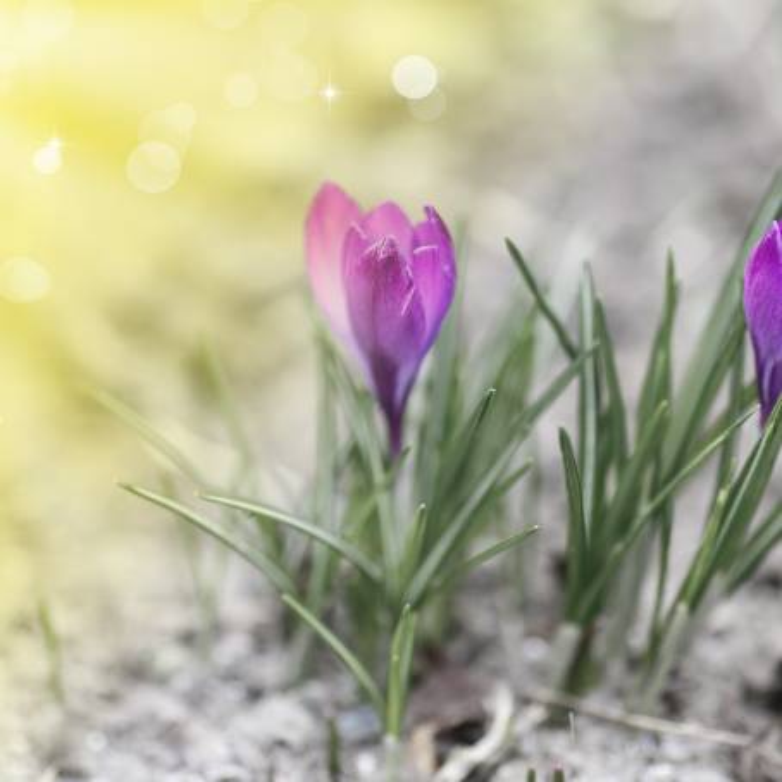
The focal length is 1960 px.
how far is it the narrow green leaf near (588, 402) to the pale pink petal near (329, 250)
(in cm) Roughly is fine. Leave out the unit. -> 6
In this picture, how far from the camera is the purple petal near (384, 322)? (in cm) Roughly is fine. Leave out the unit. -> 31
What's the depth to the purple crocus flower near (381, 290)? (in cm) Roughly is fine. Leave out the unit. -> 31
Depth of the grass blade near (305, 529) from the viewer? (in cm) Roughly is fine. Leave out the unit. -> 33
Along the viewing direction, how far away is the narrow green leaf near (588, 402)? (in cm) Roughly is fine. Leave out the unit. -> 34
